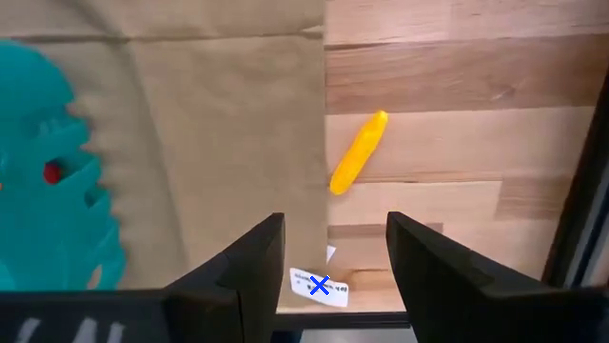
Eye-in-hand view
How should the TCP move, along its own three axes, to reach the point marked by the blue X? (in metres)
0.002 m left, 0.127 m down and 0.117 m forward.
